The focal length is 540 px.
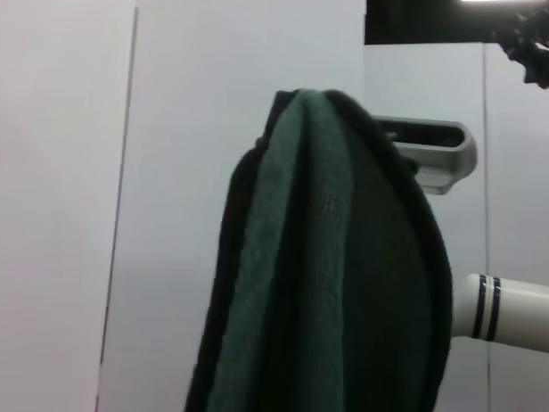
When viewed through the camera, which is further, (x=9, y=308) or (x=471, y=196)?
(x=471, y=196)

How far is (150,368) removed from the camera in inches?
29.41

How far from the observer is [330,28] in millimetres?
863

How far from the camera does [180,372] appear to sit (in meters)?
0.75

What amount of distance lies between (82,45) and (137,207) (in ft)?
0.77

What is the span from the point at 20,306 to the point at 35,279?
0.115 ft

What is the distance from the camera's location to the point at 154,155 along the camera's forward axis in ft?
2.65

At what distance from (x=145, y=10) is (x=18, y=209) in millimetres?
404

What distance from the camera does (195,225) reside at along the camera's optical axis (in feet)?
2.59

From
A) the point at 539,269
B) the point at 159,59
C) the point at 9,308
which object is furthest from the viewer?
the point at 539,269

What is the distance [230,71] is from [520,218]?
0.77 meters

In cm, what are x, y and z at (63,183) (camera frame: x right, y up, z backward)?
(-26.8, 2.9, -69.6)

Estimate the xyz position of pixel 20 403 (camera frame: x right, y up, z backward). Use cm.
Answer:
(-29.1, -22.7, -62.8)

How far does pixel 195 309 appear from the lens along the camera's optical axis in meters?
0.77

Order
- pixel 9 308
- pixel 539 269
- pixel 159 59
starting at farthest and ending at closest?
pixel 539 269, pixel 159 59, pixel 9 308

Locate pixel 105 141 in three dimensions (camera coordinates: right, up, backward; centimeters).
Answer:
(-24.0, 9.2, -77.6)

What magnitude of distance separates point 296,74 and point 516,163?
2.242 ft

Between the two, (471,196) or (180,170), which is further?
(471,196)

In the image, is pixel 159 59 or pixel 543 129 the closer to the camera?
pixel 159 59

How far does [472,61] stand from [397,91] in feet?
0.67

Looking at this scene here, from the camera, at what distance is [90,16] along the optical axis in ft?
2.50

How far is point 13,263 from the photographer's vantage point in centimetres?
62.3

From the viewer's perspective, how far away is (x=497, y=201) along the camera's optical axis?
1252mm
